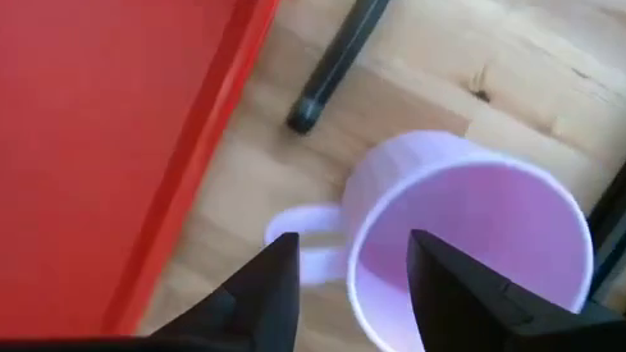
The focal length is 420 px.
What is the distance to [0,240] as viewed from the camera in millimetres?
235

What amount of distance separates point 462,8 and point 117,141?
19.1 cm

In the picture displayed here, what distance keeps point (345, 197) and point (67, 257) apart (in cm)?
16.3

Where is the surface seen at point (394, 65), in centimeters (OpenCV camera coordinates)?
(4.2, -5.6, 21.2)

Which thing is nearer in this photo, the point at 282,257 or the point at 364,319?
the point at 282,257

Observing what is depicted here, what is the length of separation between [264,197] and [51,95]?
0.405 feet

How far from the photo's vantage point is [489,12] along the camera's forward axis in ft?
0.67

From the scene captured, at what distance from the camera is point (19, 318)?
0.809 ft

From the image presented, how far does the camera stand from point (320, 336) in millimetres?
249

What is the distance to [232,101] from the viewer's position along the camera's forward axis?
0.20 metres

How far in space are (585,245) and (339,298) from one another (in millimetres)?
138

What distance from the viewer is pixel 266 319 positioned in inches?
2.52

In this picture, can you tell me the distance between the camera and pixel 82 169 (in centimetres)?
22.4

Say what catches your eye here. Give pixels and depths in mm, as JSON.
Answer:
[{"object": "black rod", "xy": [351, 33], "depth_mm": 195}]

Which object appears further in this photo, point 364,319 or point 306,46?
point 306,46

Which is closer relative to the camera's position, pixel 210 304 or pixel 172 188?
pixel 210 304

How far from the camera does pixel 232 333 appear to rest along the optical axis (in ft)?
0.19

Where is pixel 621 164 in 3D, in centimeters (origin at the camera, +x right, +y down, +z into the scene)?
(16.7, -0.6, 22.3)
